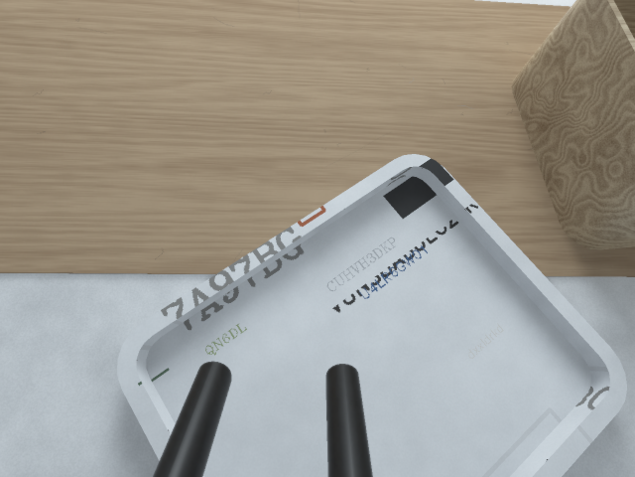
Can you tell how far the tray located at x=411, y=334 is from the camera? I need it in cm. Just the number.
16.5

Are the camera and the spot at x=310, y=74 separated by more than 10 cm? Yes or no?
yes

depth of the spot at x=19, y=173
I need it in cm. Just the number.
18.2

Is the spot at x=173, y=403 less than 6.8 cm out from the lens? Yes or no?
no

